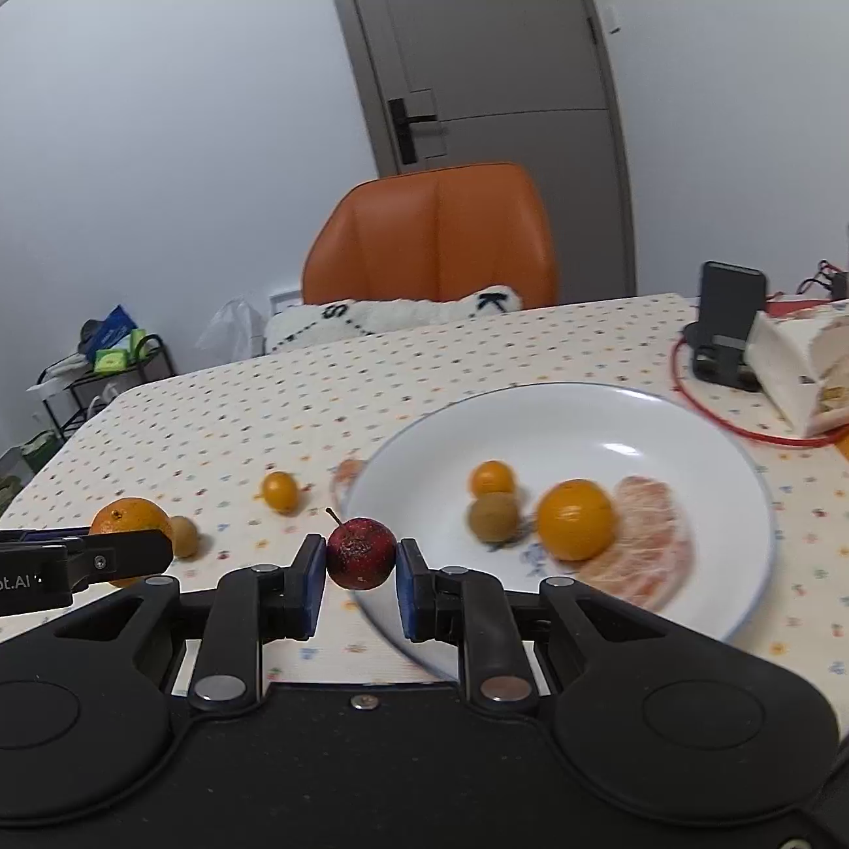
Going left to right through the image, is the small dark red fruit at (360, 552) the first of the brown longan-like fruit at (492, 516) and the small dark red fruit at (360, 552) you would count? Answer in JSON. Answer: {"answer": "yes"}
With the camera turned upside down around its lens axis, which side of the brown longan-like fruit at (492, 516) would the small dark red fruit at (360, 552) be on, right or left? Answer in JSON. Answer: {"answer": "right"}
A person stands in front of the camera, facing it. Which of their hands, right or left, is farther from the white plate at (694, 423)? Answer in JSON. Answer: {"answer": "right"}
From the viewpoint of someone looking out from the camera, is the mandarin at (576, 520) on their left or right? Answer in JSON. Answer: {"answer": "right"}
